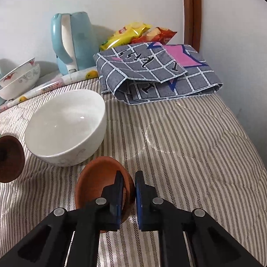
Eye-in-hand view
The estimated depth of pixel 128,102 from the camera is 249 mm.
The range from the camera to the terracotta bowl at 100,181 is 122 mm.
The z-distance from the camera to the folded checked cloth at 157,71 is 268 mm.
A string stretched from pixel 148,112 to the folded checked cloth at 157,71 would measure 105 mm.
